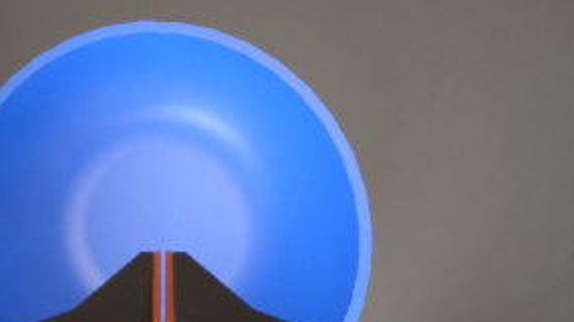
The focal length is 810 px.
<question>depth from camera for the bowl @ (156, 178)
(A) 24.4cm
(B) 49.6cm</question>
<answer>A</answer>
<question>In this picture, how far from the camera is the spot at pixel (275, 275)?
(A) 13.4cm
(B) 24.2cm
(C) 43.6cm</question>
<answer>B</answer>
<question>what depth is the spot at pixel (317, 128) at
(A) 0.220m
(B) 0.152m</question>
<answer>A</answer>
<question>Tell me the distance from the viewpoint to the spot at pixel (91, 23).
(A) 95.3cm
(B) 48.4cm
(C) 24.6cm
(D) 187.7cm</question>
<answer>C</answer>
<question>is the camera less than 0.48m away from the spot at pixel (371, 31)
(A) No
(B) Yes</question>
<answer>B</answer>
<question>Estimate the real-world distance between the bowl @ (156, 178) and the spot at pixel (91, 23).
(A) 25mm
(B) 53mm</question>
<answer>B</answer>
